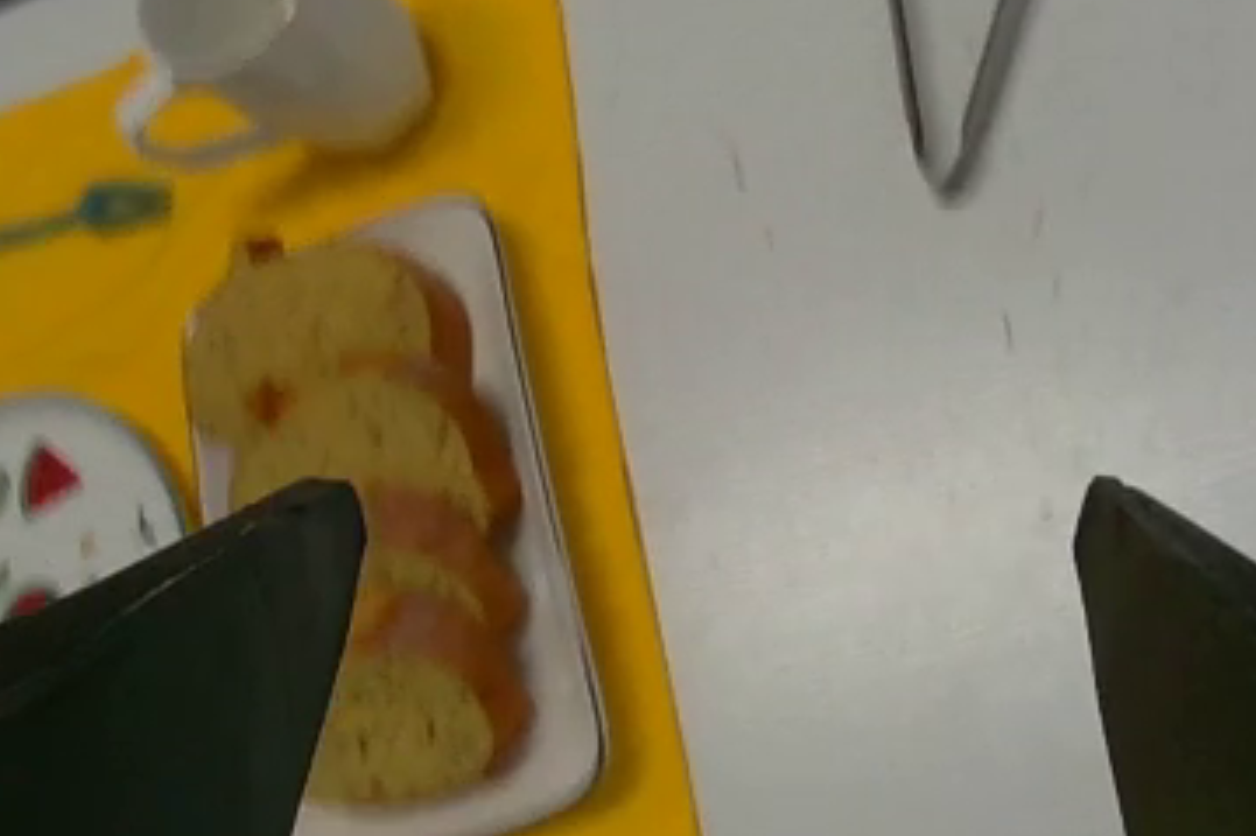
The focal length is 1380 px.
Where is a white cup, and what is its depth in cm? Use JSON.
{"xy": [257, 12], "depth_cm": 56.1}
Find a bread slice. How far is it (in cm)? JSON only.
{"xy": [428, 704], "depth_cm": 49.3}
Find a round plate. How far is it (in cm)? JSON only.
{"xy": [40, 491], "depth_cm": 62.4}
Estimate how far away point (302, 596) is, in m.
0.134
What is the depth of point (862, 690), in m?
0.497
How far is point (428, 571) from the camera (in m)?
0.499
